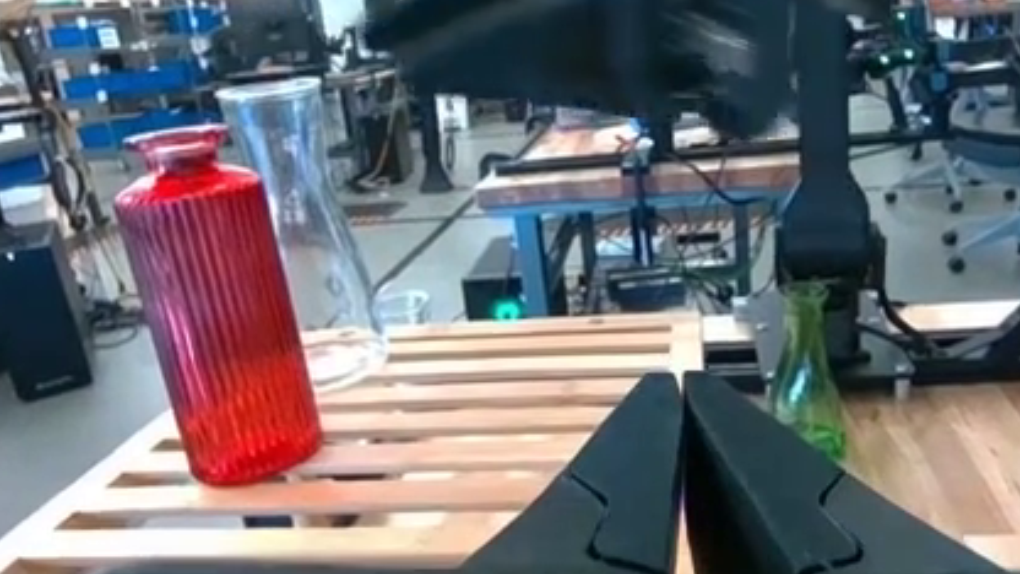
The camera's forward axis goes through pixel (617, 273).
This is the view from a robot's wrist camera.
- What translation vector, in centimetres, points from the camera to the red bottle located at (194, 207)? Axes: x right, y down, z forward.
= (-15.1, -2.3, 28.4)
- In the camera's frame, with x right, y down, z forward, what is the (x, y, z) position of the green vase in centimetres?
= (13.8, 9.1, 58.4)
